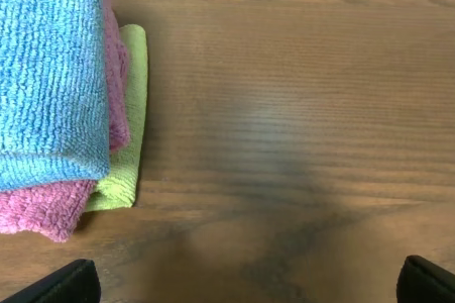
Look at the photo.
[INFO] in-plane offset from the tool axis to the cloth at (x=12, y=107) (centimetres; use signs: + is right and down): (-7, -4)
